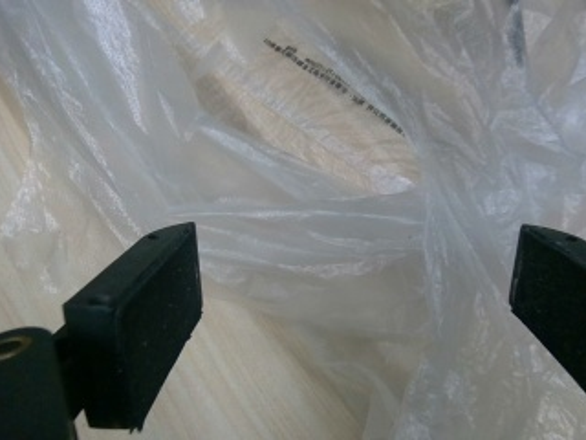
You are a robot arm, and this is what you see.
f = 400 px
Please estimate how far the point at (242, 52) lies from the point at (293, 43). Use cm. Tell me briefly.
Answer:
~2.8 centimeters
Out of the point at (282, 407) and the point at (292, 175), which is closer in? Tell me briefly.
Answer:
The point at (282, 407), I think.
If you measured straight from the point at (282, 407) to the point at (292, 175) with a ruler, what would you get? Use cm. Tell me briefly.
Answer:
About 10.3 centimeters.
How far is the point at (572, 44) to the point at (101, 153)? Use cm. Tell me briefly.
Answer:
Approximately 25.2 centimeters.
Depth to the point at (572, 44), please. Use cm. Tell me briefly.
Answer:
20.5 centimeters from the camera.
